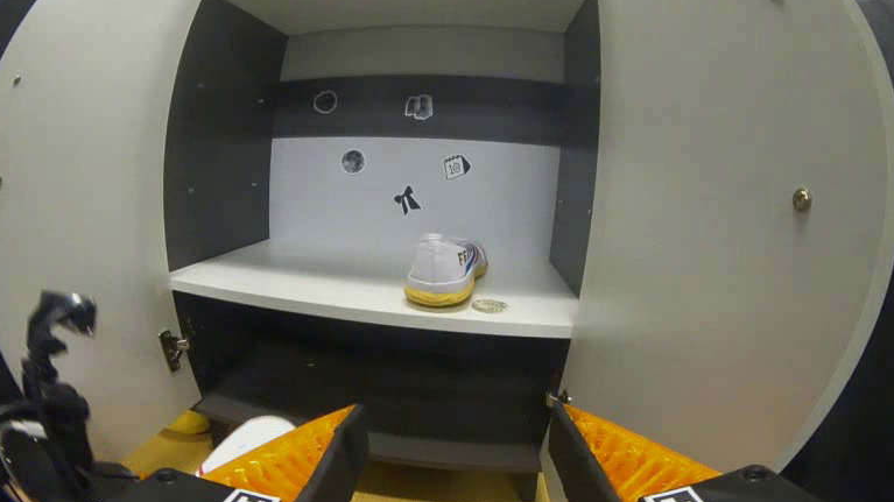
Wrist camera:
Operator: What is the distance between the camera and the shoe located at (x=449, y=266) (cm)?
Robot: About 35cm.
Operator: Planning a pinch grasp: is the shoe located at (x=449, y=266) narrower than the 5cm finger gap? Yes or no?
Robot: No.
